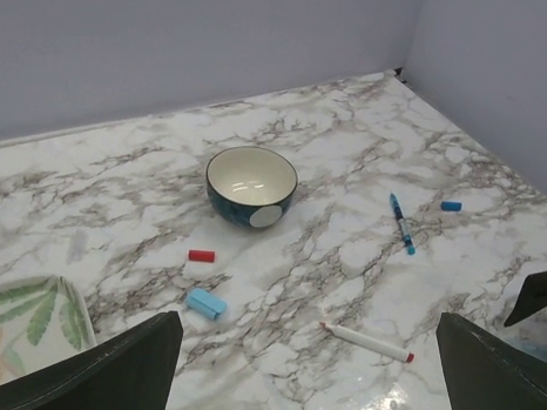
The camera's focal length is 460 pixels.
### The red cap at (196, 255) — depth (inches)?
That's 21.6 inches.

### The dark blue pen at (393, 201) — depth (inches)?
That's 27.1 inches.

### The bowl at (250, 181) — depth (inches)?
That's 24.1 inches.

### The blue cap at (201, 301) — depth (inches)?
That's 19.6 inches.

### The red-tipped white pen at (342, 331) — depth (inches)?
That's 20.4 inches.

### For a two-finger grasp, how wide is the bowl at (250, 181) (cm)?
Something like 10.8 centimetres.

